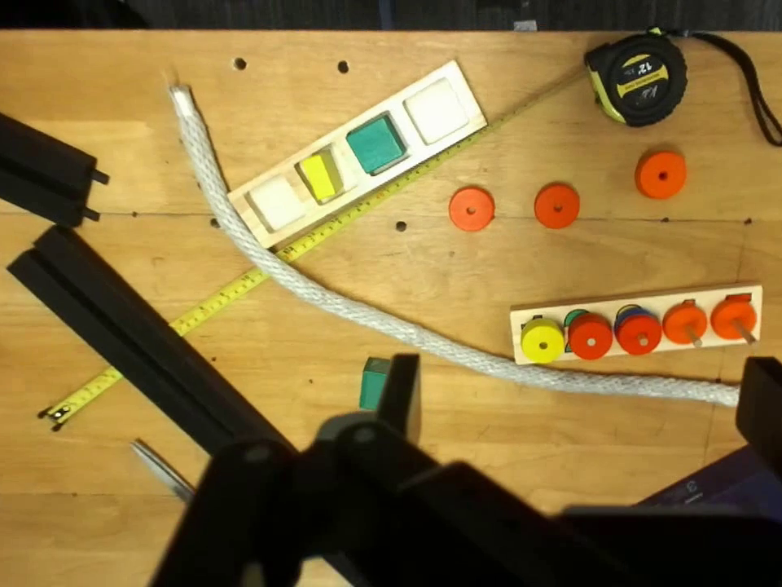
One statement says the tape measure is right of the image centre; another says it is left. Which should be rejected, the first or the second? the second
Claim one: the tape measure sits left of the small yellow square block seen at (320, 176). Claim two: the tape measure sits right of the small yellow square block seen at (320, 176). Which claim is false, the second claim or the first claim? the first claim
